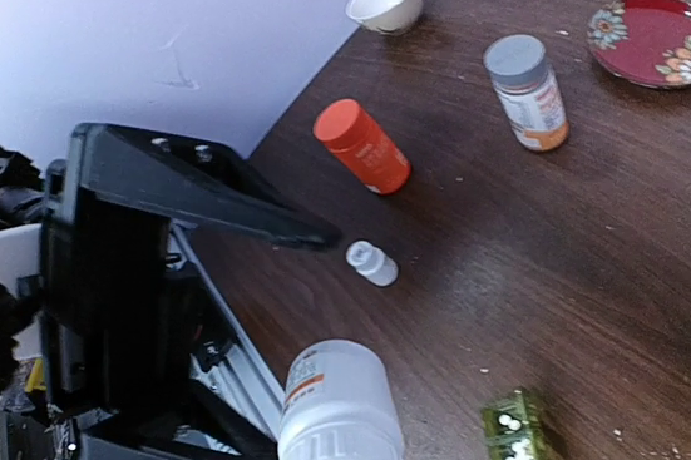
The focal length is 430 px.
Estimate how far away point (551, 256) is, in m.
0.33
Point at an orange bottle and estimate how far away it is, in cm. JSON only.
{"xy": [363, 146], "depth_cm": 39.6}
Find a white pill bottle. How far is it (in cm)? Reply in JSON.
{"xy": [336, 440], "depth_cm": 8.9}
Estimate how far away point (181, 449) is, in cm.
13.5
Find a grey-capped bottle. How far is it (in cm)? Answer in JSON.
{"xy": [526, 93], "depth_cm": 30.2}
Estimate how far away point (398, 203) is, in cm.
44.9
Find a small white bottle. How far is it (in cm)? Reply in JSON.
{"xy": [371, 263], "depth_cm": 39.0}
